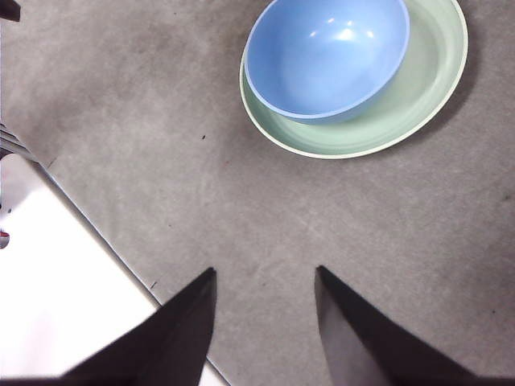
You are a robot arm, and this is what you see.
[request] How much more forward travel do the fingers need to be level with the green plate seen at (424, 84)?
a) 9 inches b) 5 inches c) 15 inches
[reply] a)
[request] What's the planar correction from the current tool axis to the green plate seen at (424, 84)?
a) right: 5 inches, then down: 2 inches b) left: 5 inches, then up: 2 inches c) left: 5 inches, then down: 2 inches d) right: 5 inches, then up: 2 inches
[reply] d)
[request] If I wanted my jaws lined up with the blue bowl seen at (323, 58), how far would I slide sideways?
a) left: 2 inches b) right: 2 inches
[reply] b)
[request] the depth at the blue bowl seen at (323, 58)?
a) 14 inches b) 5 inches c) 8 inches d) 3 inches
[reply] a)
